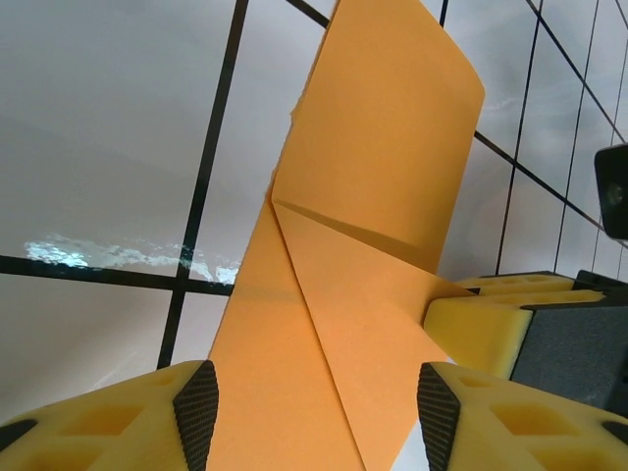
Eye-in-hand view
Q: After going 6.6 cm forward, am I still short of the paper @ [316, 413]?
A: no
